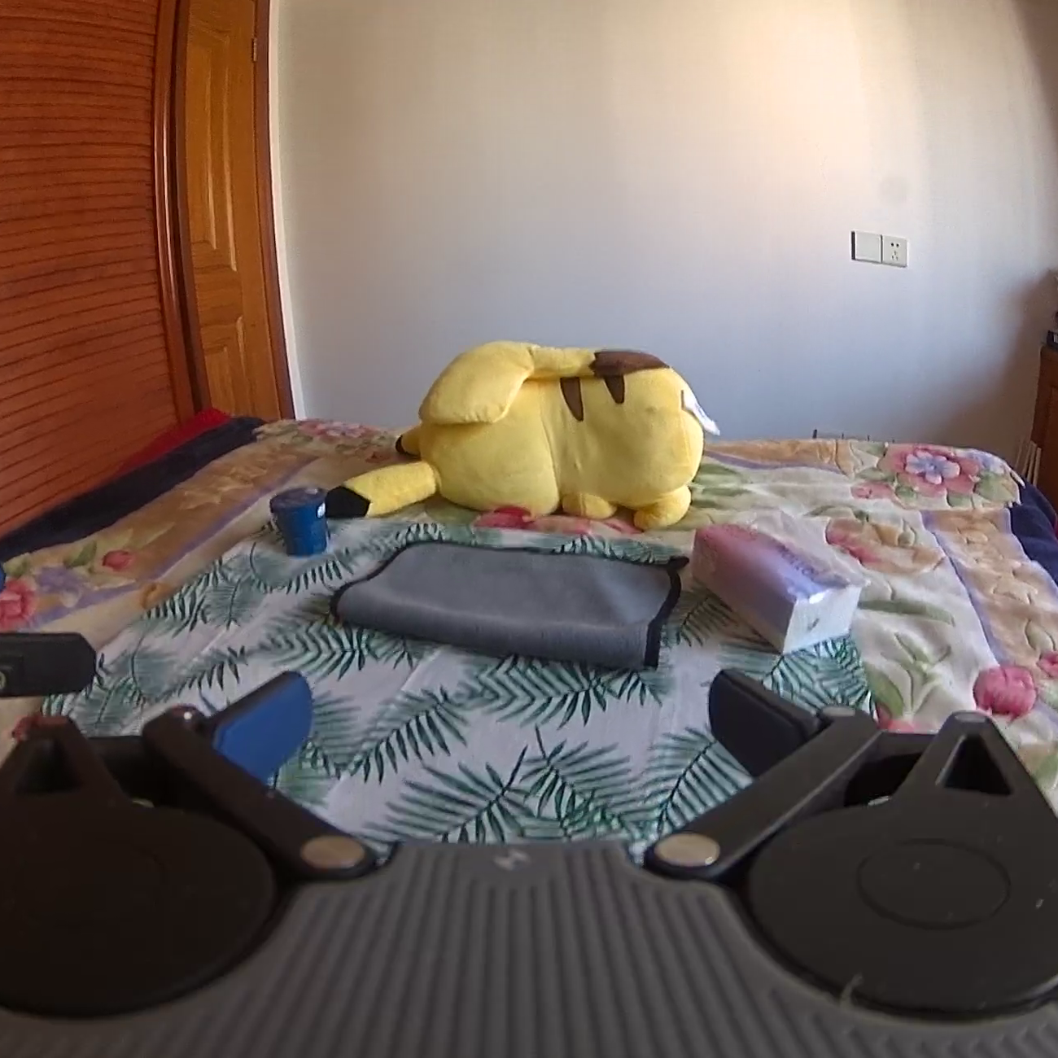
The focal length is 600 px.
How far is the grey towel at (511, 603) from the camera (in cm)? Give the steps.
Actual size ≈ 29.8 cm
Opposite edges: (339, 591), (667, 614)
Size in pixels = √((667 - 339)² + (614 - 591)²) = 329 px
Depth = focal length × actual size / size in pixels = 600 × 29.8 / 329 = 54.3 cm
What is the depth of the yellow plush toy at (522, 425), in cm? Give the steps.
Actual size ≈ 22.1 cm
Opposite edges: (520, 507), (526, 343)
Size in pixels = √((526 - 520)² + (507 - 343)²) = 164 px
Depth = focal length × actual size / size in pixels = 600 × 22.1 / 164 = 80.9 cm
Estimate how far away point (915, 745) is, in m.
0.074
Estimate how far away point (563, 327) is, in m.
1.738
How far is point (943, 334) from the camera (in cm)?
134.6
